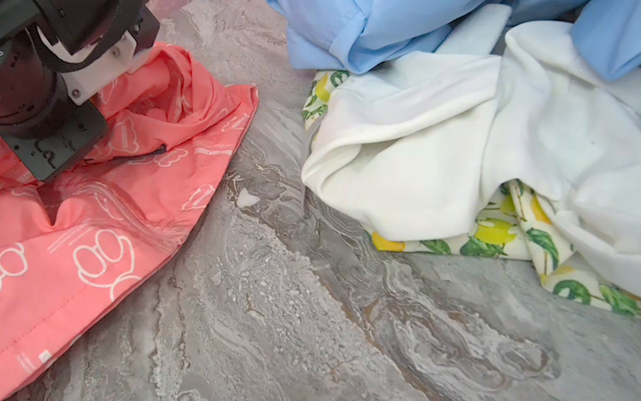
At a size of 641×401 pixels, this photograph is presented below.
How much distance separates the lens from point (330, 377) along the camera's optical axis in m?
0.239

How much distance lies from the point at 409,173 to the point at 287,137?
14.5cm

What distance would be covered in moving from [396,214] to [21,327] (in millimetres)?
237

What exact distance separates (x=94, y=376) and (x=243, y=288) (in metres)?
0.110

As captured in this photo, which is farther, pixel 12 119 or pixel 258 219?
pixel 258 219

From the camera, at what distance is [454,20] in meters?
0.359

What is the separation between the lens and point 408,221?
26.6 centimetres

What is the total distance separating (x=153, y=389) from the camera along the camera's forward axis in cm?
23.1

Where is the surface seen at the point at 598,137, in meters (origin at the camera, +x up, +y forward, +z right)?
(0.036, 0.286, 0.162)

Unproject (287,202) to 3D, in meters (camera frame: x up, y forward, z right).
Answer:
(-0.001, 0.331, -0.029)

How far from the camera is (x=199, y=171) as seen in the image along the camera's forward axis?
344mm

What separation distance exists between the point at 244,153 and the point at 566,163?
0.237 metres

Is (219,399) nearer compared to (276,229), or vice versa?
(219,399)

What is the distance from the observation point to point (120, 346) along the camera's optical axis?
248mm

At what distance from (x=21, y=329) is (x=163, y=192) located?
14.7 cm

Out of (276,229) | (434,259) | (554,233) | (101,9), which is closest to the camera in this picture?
(101,9)

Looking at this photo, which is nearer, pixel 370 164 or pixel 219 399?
pixel 219 399

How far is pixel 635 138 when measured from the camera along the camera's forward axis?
0.867ft

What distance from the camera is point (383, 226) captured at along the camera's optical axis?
0.269m

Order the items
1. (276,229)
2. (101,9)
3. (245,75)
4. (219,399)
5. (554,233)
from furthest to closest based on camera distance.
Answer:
(245,75)
(276,229)
(554,233)
(219,399)
(101,9)

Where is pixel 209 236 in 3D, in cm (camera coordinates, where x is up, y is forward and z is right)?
(-2.7, 30.8, -8.9)

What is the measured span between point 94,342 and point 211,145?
0.188m

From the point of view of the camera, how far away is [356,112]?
0.323 metres
